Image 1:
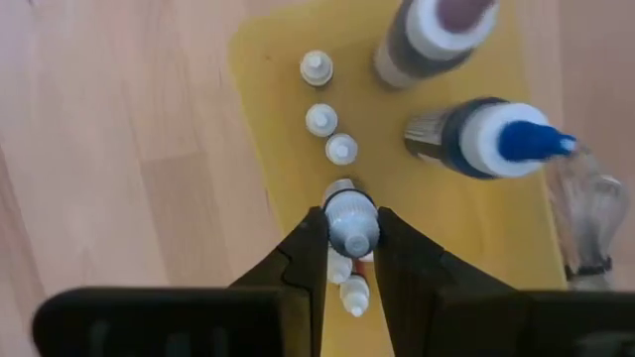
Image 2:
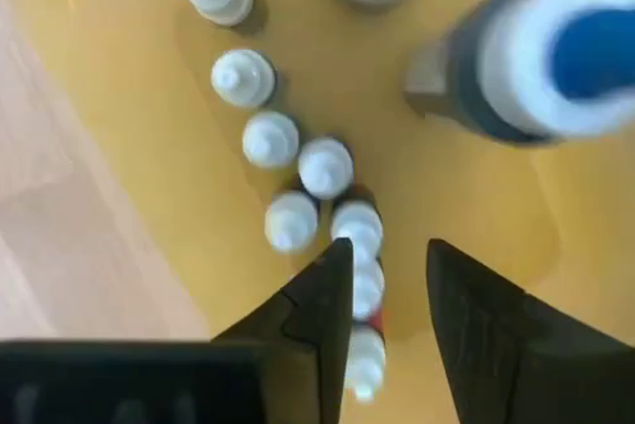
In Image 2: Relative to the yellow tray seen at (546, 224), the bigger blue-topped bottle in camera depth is closer.
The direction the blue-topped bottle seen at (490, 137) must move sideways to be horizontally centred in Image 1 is left.
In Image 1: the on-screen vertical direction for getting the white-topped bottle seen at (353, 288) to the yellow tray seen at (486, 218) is up
